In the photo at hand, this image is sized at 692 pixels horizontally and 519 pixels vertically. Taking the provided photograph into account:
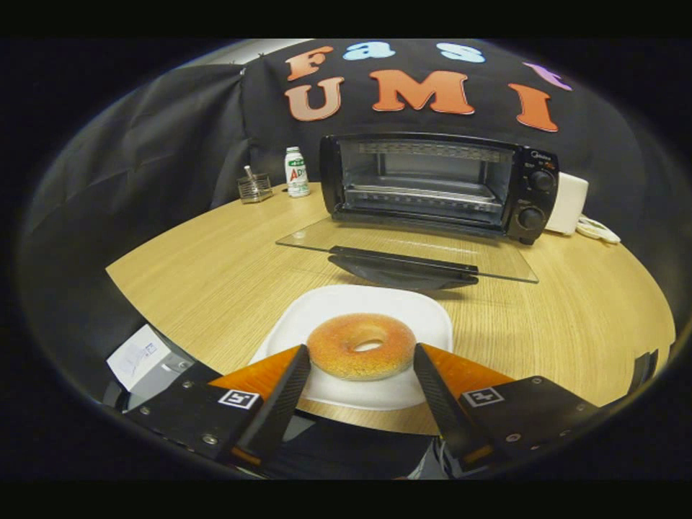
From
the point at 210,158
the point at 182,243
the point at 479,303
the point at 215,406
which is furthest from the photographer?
the point at 210,158

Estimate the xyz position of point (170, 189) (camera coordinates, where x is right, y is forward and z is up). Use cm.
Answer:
(-79.2, 79.2, 36.8)

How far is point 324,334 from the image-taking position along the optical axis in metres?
0.16

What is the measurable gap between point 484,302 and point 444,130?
2.460ft

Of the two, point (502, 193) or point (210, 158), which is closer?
point (502, 193)

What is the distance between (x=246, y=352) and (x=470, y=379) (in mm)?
174

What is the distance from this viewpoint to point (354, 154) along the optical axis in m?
0.38

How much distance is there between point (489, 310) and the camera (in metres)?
0.19

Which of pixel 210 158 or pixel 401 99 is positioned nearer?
pixel 401 99

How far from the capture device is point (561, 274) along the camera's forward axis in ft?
0.72

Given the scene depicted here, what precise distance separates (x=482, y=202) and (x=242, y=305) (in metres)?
0.35

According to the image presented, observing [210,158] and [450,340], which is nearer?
[450,340]

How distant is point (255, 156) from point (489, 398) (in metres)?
1.34

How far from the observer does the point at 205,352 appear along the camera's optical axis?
176mm

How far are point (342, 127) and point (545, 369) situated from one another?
3.319ft

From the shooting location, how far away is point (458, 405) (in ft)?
0.22

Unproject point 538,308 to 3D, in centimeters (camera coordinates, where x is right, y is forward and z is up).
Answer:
(19.9, 18.0, -5.7)

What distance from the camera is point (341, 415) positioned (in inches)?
4.73

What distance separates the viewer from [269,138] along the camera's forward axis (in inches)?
38.30

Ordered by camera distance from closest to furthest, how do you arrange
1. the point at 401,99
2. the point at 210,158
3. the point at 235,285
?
the point at 235,285
the point at 401,99
the point at 210,158

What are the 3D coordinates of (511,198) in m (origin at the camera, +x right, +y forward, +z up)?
(0.223, 0.254, 0.099)

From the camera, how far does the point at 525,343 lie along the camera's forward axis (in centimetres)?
14.8
